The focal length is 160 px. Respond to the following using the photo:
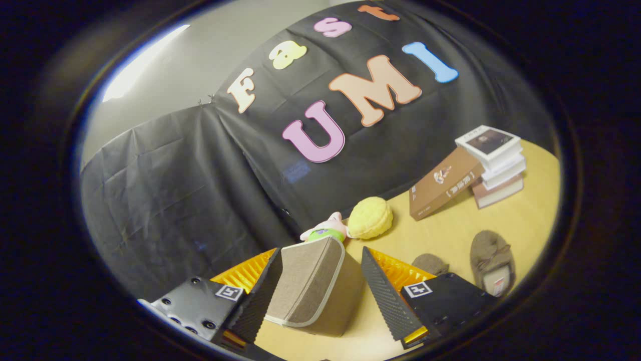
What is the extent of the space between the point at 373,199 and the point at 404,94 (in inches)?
22.04

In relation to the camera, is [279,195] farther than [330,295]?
Yes

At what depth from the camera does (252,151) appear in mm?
917

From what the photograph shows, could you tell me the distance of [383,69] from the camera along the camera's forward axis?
53.2 cm

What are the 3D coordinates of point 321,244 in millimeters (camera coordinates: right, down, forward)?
(-6, 145, 338)

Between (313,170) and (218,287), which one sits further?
(313,170)

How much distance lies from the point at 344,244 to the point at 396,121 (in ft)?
2.089

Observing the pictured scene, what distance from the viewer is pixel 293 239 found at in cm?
94.1

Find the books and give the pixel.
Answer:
(493,160)

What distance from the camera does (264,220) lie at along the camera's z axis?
0.876 m

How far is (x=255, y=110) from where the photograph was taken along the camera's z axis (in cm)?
84.1

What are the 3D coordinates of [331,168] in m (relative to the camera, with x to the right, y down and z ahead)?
(0.036, -0.110, 0.840)

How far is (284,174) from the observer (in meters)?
0.947

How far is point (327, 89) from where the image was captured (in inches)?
26.25

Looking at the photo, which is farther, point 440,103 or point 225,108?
point 225,108

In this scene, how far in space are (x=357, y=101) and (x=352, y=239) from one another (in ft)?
2.226

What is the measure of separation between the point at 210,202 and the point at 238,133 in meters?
0.529

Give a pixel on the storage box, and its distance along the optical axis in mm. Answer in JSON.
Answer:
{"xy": [313, 286], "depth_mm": 238}

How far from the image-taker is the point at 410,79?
511 millimetres
